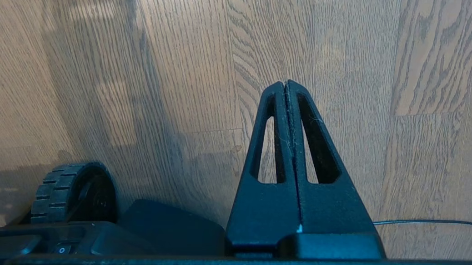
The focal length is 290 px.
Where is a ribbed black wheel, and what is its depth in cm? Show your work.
Position in the image: (75, 195)
Opposite edges: (35, 193), (114, 191)
Apparent span = sqrt((114 - 35)**2 + (193 - 191)**2) = 79 px
True span ~ 12.1 cm
Depth = focal length * true span / apparent span = 290 * 12.1 / 79 = 44.4 cm
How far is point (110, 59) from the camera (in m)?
0.454
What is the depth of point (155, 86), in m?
0.473
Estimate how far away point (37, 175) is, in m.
0.545
